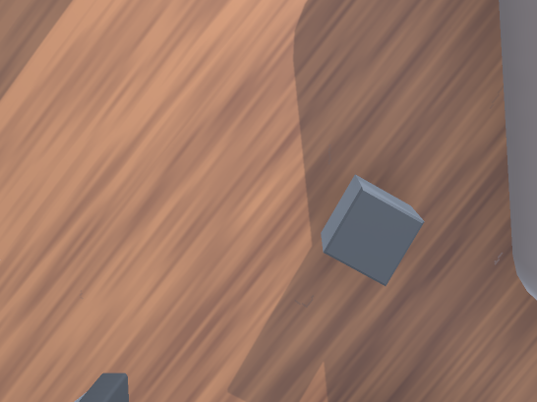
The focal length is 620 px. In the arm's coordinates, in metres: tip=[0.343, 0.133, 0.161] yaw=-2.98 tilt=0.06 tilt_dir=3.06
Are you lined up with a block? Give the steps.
Block: at (370, 230)
Spot straight below the gripper: (355, 261)
Gap right in the image ≈ 0.005 m
Gap up in the image ≈ 0.011 m
Image right, in the arm's axes = (cos(yaw), sin(yaw)) = (cos(-2.98), sin(-2.98)) = (-0.987, -0.161)
Image up, in the arm's axes = (-sin(yaw), cos(yaw)) = (0.161, -0.987)
Move = gap right × image right + gap up × image up = 0.005 × (-0.987, -0.161) + 0.011 × (0.161, -0.987) = (-0.003, -0.012) m
Target = tip + move = (0.343, 0.133) + (-0.003, -0.012) = (0.340, 0.121) m
Distance to move = √((-0.003)² + (-0.012)²) = 0.012 m
Lined up (within 0.02 m)? 0.012 < 0.02, so yes
